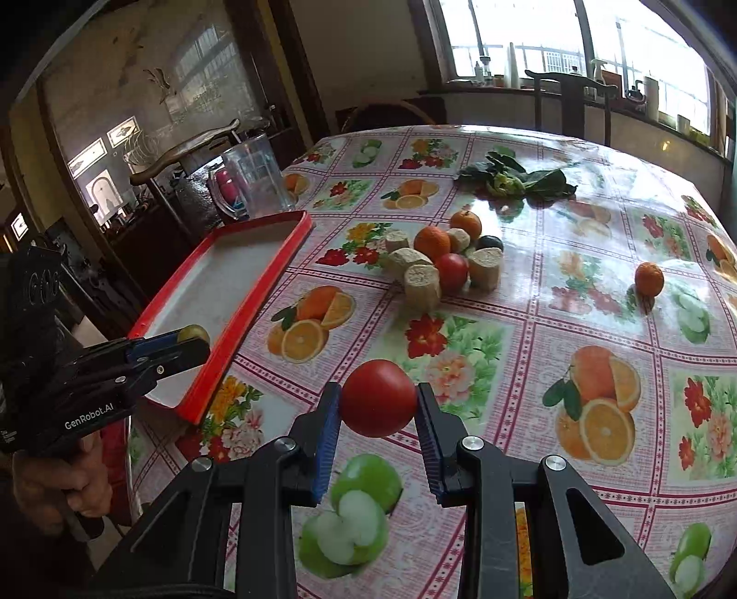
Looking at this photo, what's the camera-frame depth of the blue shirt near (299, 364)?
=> can't see any blue shirt
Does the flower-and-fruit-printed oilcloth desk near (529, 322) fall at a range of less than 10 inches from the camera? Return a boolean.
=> true
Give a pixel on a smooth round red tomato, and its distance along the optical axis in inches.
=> (378, 397), 4.0 inches
